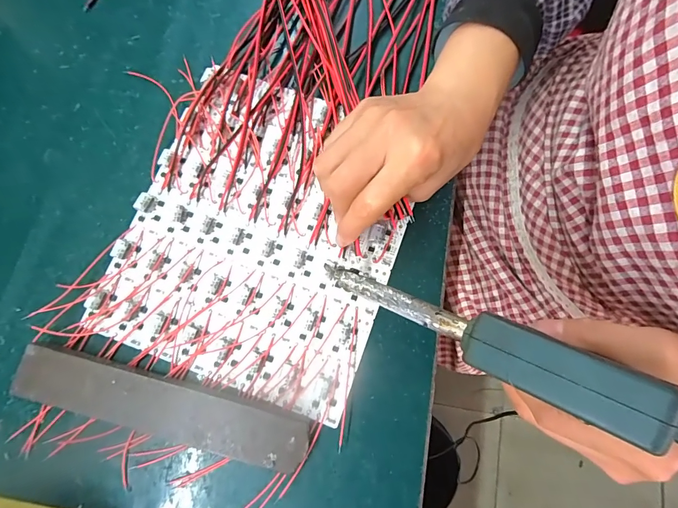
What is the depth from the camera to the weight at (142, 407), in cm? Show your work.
Edge pixels: (19, 366), (308, 445)
Actual size parallel to the image plane: about 20.5 cm
Size in the image = sqrt((308 - 19)^2 + (445 - 366)^2) = 300 px
Focal length: about 370 px
Distance = focal length * actual size / size in the image = 370 * 20.5 / 300 = 25.3 cm
